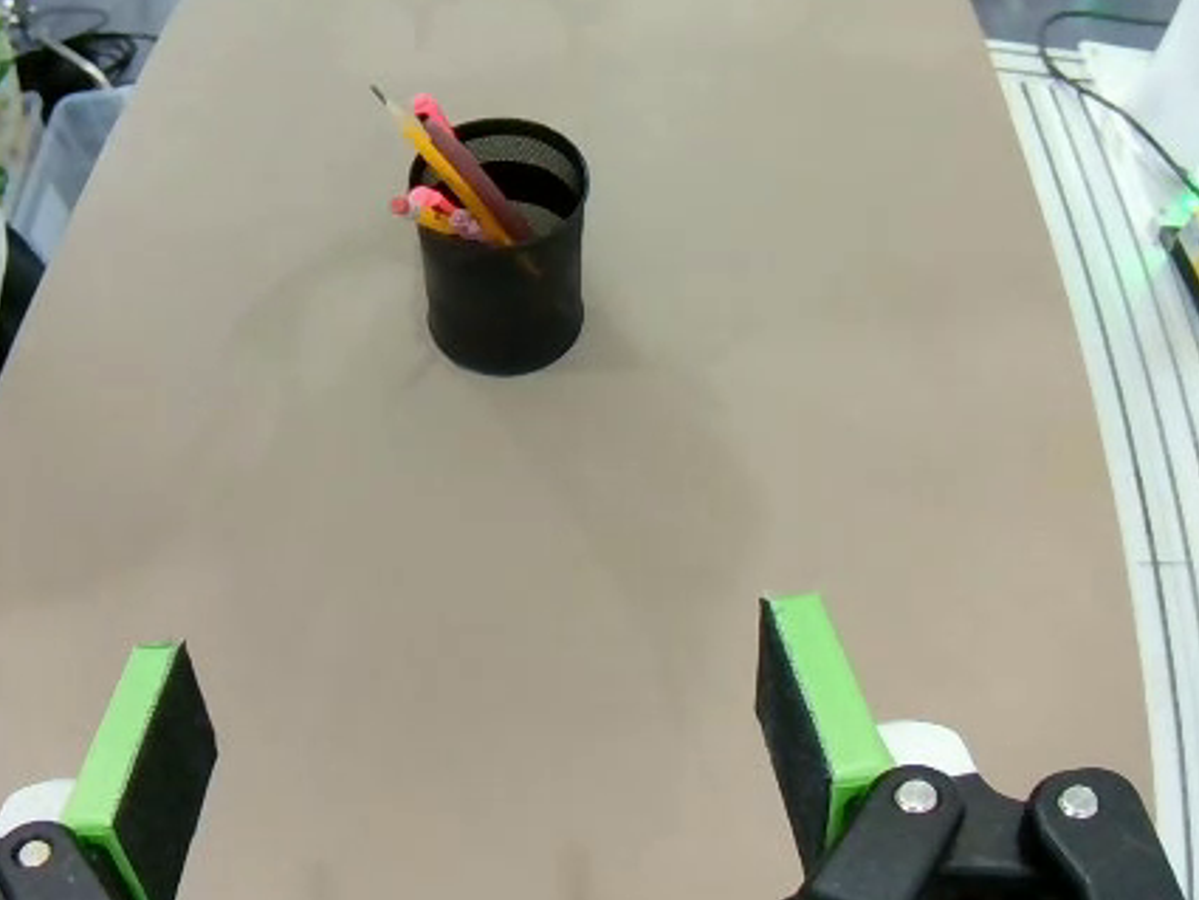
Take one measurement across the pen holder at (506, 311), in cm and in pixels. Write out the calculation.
True span ~ 12.5 cm
Edges: (496, 374), (507, 120)
Span in pixels = sqrt((507 - 496)**2 + (374 - 120)**2) = 254 px
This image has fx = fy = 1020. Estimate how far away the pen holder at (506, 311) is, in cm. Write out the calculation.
Distance from the camera = focal length * true span / span in pixels = 1020 * 12.5 / 254 = 50.2 cm
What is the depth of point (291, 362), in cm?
53.3
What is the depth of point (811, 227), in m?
0.563
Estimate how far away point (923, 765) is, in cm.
9.6
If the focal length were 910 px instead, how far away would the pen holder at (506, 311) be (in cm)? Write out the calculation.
Distance from the camera = focal length * true span / span in pixels = 910 * 12.5 / 254 = 44.8 cm
